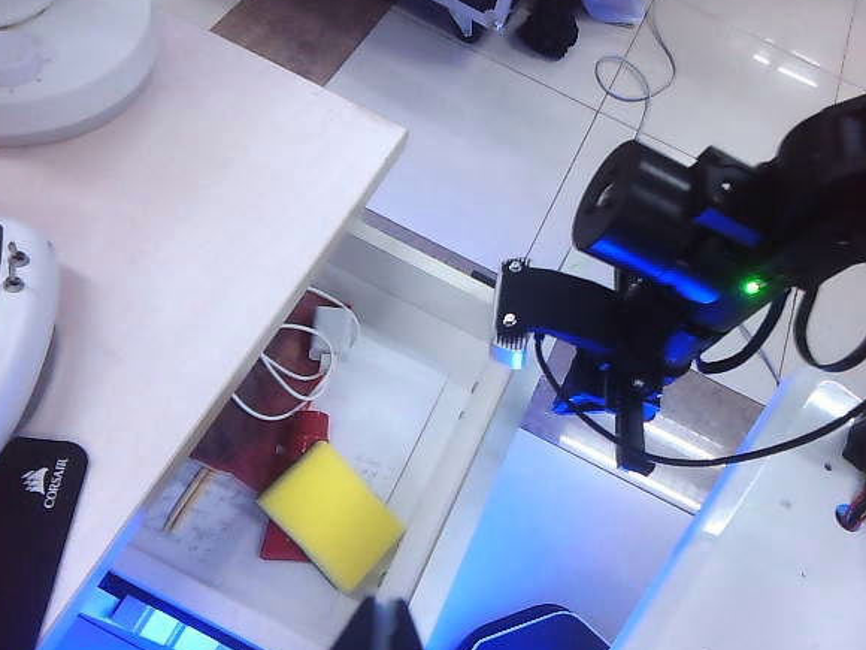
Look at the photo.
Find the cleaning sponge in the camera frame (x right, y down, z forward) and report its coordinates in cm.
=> (-10.1, 13.2, 53.8)
